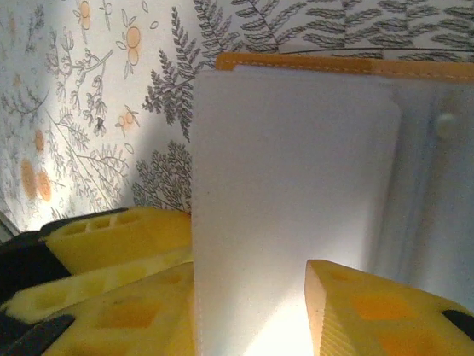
fingertips to the frosted white sleeve page @ x=284, y=185, forward component along the tool axis only, in metres? No need to be exact. Leave out the unit.
0.03

How far apart sideways are the gripper tips and the holder @ x=361, y=66, and in what direction, in metres? No need to be exact. Leave out the unit. Count right as positive.
+0.03

I want to know how far the holder @ x=361, y=66 is from the camera. I need it in metres. No need to be exact. Leave out the unit.
0.10

in gripper frame, up/down to the holder @ x=361, y=66, in metres? No need to be exact. Leave out the unit. Positive means up.
+0.05

